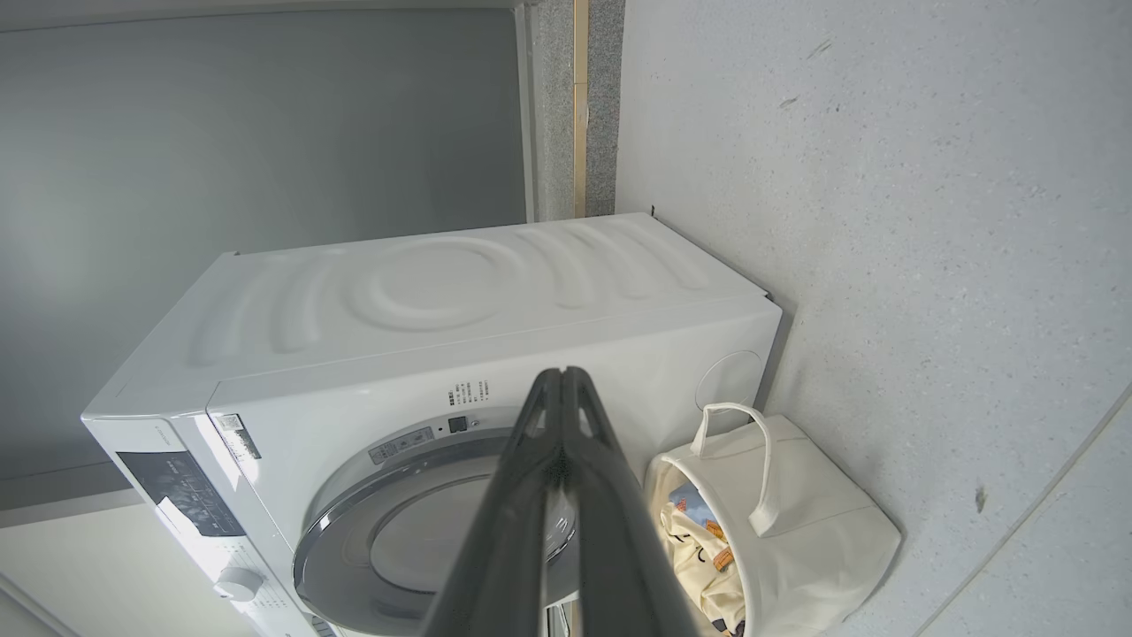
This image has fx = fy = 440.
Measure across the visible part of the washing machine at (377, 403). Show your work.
True size ≈ 86.9 cm
Endpoints: (179, 541), (648, 216)
Size in pixels = √((648 − 179)² + (541 − 216)²) = 571 px
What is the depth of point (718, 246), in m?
0.753
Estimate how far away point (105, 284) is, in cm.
108.9
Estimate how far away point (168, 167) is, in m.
1.035
